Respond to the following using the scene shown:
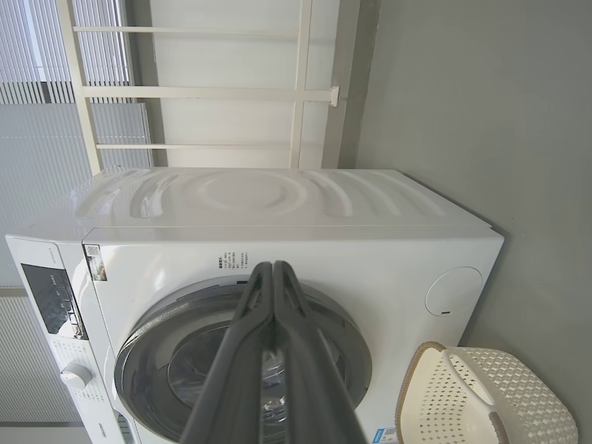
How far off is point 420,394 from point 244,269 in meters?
0.44

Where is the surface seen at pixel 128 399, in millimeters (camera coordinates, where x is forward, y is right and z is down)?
(461, -272, 290)

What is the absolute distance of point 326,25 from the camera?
96.0 cm

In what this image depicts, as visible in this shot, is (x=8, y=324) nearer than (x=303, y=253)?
No

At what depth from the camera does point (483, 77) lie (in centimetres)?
56.1

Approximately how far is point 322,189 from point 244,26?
2.191 ft

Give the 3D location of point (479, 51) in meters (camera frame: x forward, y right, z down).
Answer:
(0.565, 0.330, -0.308)

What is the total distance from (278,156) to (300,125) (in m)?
0.14

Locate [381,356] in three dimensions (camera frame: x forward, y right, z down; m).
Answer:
(0.593, 0.161, 0.255)

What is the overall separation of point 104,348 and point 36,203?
0.98m

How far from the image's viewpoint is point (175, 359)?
0.53m

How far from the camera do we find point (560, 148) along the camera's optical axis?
434mm

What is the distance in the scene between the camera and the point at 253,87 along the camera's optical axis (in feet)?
3.21

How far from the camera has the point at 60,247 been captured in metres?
0.38

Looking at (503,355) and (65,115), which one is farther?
(65,115)

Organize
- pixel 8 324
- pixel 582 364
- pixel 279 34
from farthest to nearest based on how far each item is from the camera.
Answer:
pixel 8 324, pixel 279 34, pixel 582 364

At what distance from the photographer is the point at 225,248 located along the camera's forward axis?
16.72 inches

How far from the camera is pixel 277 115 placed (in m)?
1.02

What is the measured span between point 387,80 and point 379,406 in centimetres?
84.3

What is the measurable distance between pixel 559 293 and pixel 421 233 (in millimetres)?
196

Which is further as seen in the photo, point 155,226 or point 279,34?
point 279,34

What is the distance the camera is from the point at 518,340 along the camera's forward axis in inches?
19.88

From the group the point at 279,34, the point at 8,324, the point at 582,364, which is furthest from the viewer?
the point at 8,324
